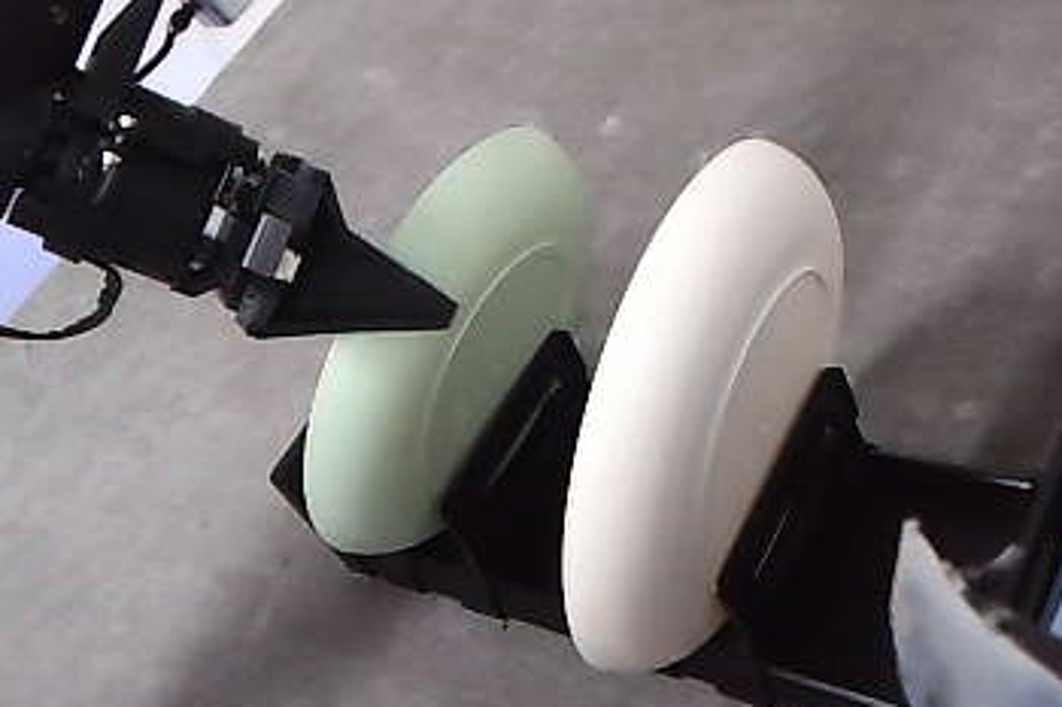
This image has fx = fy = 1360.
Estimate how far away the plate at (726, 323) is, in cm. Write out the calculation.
Actual span ≈ 17.4 cm
Opposite edges: (591, 664), (797, 158)
Apparent span = √((797 − 591)² + (664 − 158)²) = 546 px
Distance from the camera = focal length × actual span ÷ apparent span = 1360 × 17.4 ÷ 546 = 43.3 cm
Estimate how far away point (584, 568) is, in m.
0.411
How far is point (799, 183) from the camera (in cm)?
43.6
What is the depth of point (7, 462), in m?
0.901
